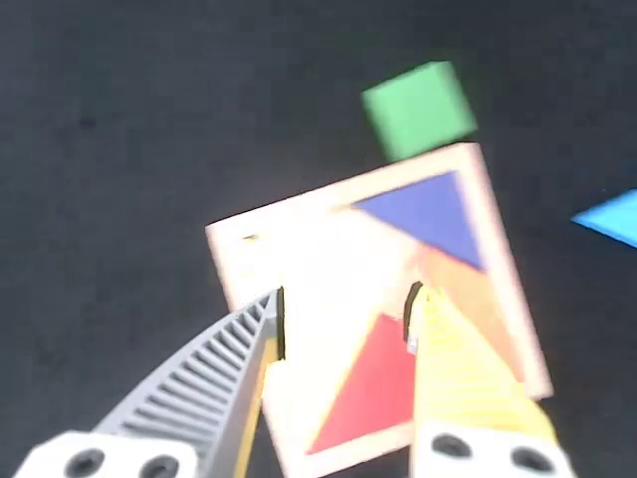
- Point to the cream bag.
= Not in this picture.
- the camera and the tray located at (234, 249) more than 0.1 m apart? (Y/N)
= Y.
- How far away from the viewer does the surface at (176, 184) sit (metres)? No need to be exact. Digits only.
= 0.21
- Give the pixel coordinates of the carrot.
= No carrot in this image.
